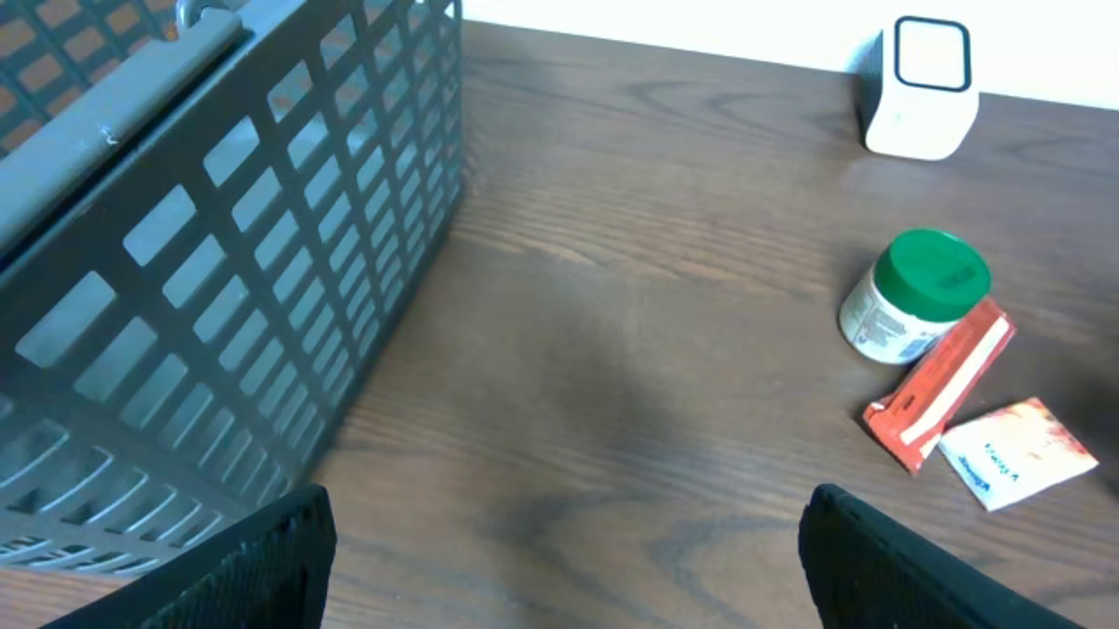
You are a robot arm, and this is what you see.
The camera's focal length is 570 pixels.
How wide must the gripper open to fit around the ribbed green cap, in centimeters? No need to be exact.
About 6 cm across.
Please report the distance between the lens and the ribbed green cap. Give it in centimeters. No need to be exact.
About 37 cm from the camera.
